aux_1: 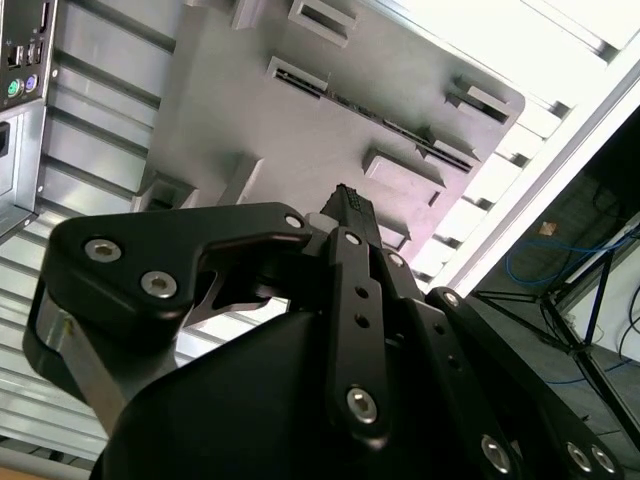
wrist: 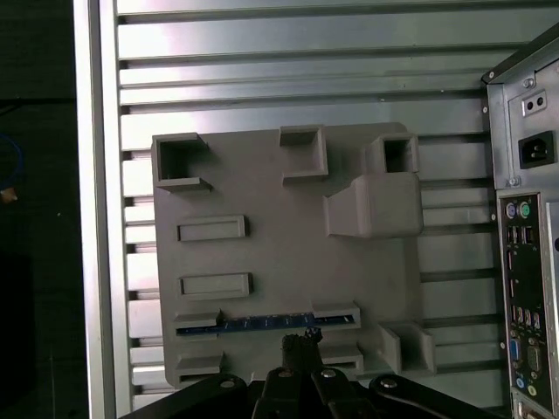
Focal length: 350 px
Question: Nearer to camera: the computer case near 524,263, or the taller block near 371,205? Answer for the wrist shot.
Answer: The taller block.

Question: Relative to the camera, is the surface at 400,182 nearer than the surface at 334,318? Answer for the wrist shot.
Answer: Yes.

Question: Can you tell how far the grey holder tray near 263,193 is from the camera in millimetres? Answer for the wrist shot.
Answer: About 288 millimetres.

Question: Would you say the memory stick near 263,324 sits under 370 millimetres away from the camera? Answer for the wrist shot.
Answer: Yes.

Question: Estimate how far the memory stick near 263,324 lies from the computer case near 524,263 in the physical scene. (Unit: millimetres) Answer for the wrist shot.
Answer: About 205 millimetres.

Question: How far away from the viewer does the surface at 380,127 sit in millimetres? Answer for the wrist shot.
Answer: About 293 millimetres.

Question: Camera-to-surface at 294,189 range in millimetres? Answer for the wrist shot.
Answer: About 288 millimetres.

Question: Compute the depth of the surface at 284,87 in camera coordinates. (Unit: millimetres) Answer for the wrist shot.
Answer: About 298 millimetres.

